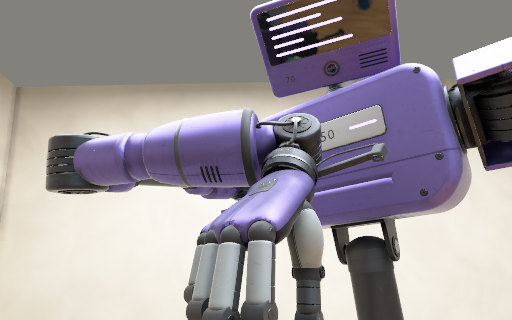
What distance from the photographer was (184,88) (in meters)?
2.568

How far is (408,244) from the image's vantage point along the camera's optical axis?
2432 millimetres

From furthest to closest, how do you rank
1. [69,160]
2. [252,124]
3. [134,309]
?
[134,309] > [69,160] > [252,124]

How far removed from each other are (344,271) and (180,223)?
3.913 feet

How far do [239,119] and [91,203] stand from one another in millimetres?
2033

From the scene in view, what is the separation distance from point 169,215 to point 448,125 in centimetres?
194.7

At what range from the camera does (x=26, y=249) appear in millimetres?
2104

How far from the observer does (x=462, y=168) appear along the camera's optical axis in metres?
0.640

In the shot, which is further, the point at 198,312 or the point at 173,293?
the point at 173,293

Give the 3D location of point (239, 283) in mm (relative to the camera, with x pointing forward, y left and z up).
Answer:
(345, 17, -129)

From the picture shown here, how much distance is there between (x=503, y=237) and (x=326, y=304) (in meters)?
1.511

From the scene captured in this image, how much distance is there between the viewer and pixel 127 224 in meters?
2.225

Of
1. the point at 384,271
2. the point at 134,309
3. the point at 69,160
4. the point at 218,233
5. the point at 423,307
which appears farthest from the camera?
the point at 423,307

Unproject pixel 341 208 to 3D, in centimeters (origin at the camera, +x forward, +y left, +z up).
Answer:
(75.5, -19.6, -11.1)

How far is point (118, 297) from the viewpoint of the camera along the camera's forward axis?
6.861 feet

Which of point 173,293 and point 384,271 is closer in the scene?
point 384,271

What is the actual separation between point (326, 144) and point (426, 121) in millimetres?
221

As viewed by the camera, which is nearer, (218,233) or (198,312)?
(198,312)

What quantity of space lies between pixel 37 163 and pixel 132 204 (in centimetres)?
71.0

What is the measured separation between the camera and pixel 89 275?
2.107m

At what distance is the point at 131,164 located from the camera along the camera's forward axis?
23.37 inches

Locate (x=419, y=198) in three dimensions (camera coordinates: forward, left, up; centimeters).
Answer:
(65.9, -32.7, -7.7)

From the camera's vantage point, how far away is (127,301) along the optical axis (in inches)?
82.32
